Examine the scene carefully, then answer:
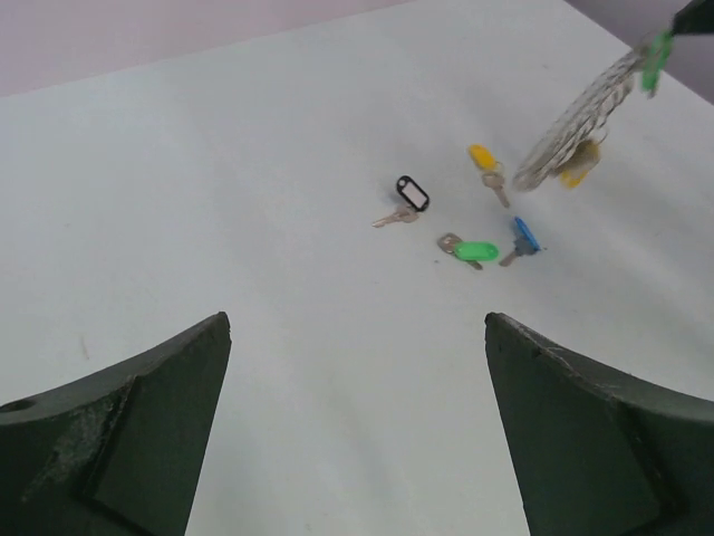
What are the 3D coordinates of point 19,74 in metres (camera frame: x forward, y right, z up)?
(0.521, -0.411, 0.237)

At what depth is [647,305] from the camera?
1.451 feet

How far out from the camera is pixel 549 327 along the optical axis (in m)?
0.421

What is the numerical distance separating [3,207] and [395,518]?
1.578 ft

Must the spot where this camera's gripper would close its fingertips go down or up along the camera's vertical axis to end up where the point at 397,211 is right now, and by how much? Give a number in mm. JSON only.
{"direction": "up", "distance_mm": 83}

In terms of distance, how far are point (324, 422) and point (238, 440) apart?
6.9 cm

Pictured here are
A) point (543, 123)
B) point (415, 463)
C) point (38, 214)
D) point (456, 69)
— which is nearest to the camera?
point (415, 463)

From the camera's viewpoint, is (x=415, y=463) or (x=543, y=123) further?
(x=543, y=123)

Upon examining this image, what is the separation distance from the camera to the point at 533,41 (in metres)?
0.680

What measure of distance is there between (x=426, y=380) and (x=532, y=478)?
10.93 inches

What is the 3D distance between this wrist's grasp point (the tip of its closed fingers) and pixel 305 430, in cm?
23.7

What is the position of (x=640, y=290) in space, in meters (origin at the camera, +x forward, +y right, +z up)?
(0.451, 0.292, -0.020)

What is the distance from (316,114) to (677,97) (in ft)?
1.738

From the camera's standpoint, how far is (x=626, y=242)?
1.585 ft

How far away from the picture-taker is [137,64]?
57.7 centimetres

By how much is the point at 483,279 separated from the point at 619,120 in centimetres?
35.3

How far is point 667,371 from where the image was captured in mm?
407

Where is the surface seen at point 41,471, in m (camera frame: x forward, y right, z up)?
(0.063, -0.046, -0.029)

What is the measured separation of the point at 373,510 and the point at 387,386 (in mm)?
96

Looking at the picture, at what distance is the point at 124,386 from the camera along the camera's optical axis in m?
0.085

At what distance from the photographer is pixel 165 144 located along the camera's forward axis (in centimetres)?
50.6

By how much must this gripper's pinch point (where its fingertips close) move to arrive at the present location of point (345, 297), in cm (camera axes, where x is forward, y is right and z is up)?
(27.1, -1.3, -0.8)

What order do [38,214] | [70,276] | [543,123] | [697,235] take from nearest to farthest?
1. [70,276]
2. [38,214]
3. [697,235]
4. [543,123]

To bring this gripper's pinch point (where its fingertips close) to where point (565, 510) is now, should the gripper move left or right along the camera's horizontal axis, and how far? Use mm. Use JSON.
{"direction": "right", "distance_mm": 46}

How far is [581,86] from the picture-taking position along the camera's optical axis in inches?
24.76

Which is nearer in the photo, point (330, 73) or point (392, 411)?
point (392, 411)

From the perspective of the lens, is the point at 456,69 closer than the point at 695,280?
No
